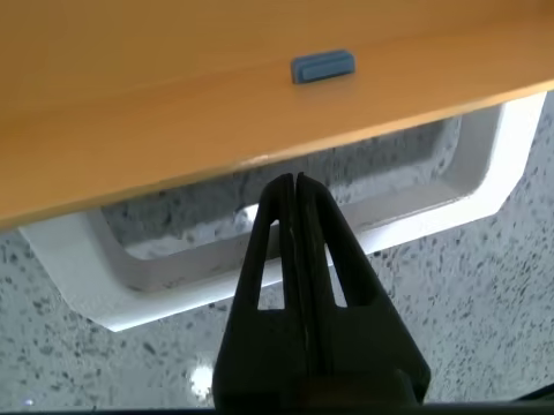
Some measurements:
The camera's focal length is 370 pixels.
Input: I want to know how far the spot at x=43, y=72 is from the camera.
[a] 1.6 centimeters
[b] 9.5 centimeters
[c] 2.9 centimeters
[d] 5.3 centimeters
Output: [b] 9.5 centimeters
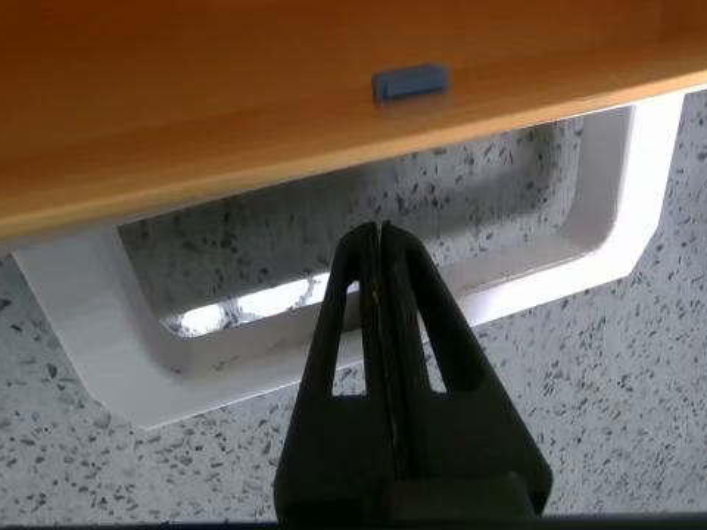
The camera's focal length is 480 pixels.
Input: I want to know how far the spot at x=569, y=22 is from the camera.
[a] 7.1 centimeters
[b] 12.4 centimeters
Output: [b] 12.4 centimeters
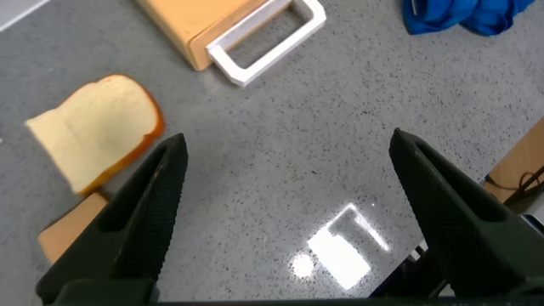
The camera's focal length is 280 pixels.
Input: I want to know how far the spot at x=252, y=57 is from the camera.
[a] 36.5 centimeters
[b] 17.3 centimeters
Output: [a] 36.5 centimeters
